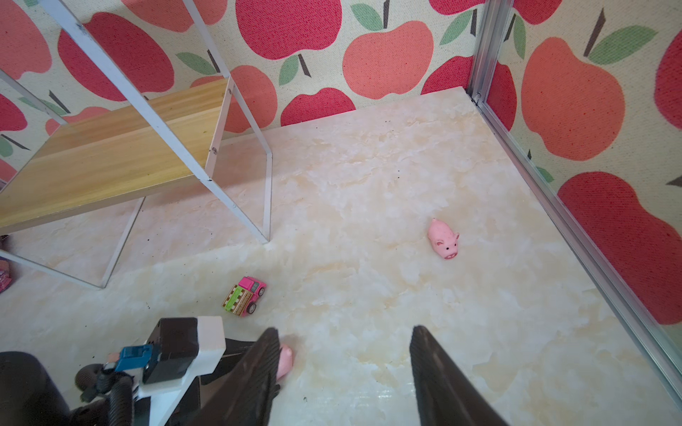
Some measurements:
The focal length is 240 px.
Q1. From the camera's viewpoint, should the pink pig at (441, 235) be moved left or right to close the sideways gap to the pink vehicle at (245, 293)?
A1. Left.

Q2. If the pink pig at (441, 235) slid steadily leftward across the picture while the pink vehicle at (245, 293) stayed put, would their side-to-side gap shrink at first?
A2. Yes.

